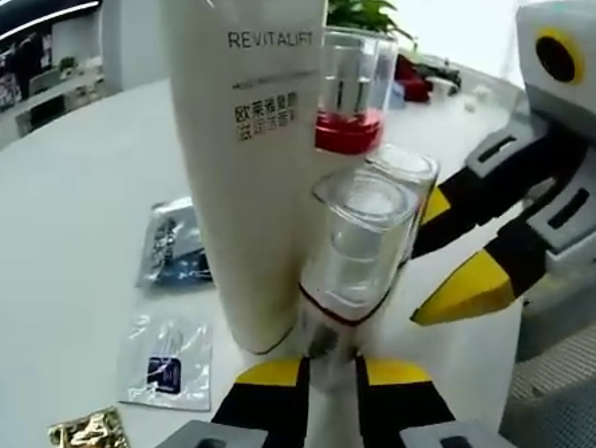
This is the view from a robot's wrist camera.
### the depth at the spot at pixel <564, 195>?
8.3 cm or so.

### So how far away from us is the tall white tube located at <249, 146> in this picture?
Close to 6.8 cm.

### Give me the range from the camera to the spot at pixel <181, 298>.
It's 18.7 cm away.

### Which has more distance from the camera: the spot at pixel <434, 223> or the spot at pixel <470, 85>?
The spot at pixel <470, 85> is deeper.

### Range to the spot at pixel <331, 120>?
Roughly 10.3 cm.

### Let me check the distance from the tall white tube located at <249, 146> to the spot at pixel <181, 298>.
I'd say 15.6 cm.

### Estimate the distance from the camera to the spot at pixel <106, 338>.
Looks like 15.2 cm.

